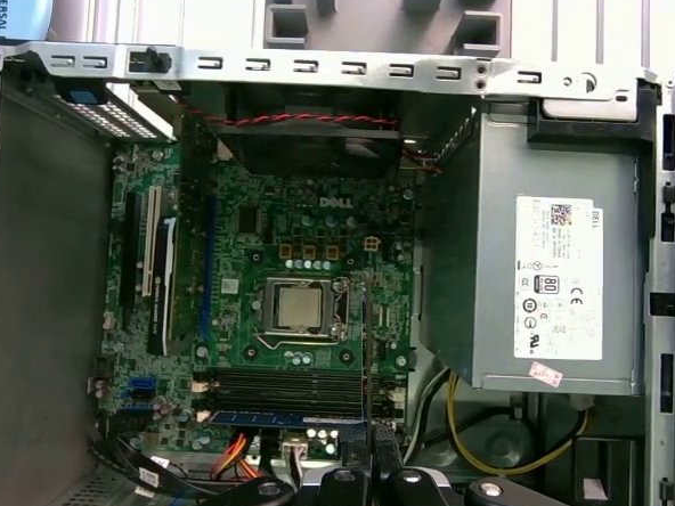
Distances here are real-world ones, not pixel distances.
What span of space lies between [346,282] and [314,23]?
0.710ft

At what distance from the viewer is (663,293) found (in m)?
0.21

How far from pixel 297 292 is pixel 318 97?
17.2cm

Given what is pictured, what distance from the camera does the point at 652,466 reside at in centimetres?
20.3

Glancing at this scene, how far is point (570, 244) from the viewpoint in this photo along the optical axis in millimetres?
218

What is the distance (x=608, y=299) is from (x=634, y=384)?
4.2 cm

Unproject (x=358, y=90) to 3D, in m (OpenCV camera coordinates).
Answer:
(0.010, -0.077, 0.214)

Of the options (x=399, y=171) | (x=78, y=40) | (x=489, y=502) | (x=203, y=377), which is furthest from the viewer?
(x=78, y=40)

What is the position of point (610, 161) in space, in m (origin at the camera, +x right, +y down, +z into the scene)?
(0.134, -0.045, 0.220)

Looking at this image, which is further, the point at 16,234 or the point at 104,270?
the point at 104,270

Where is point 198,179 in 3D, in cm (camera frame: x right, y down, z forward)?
(-9.9, -5.3, 32.5)

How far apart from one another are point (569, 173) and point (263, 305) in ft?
0.76

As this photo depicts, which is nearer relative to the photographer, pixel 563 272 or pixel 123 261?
pixel 563 272

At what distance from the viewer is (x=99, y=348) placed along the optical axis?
0.35 metres

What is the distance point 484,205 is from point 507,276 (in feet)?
0.12

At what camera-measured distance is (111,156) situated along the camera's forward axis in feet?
1.20

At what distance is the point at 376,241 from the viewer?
0.35 m

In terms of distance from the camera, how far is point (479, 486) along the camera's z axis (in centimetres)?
10.3

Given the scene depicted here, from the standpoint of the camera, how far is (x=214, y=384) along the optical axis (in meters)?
0.35

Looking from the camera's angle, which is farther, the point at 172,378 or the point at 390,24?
the point at 390,24

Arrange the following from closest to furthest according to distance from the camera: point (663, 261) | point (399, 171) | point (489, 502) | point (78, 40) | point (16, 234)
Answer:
point (489, 502), point (663, 261), point (16, 234), point (399, 171), point (78, 40)

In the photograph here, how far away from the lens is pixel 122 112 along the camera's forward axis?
0.972 ft

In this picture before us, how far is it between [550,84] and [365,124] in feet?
0.29
